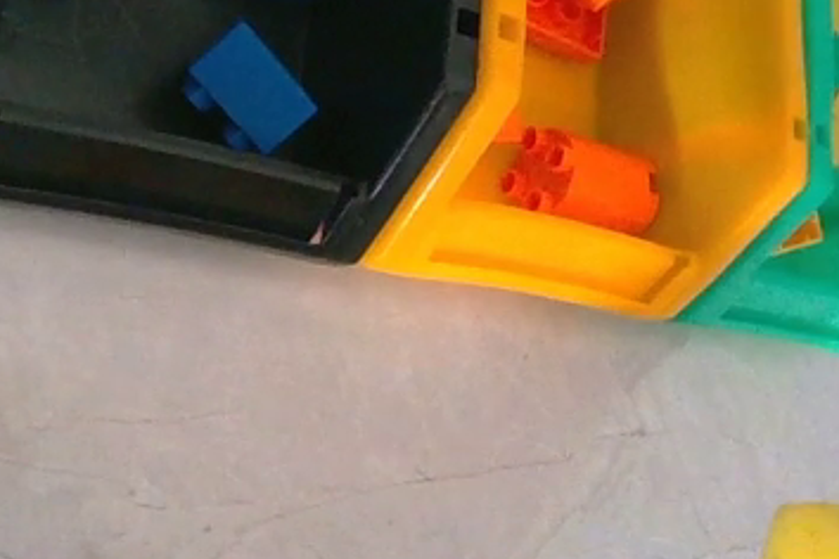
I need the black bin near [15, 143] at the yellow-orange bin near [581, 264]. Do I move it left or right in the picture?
right

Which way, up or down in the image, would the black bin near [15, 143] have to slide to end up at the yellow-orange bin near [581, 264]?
down

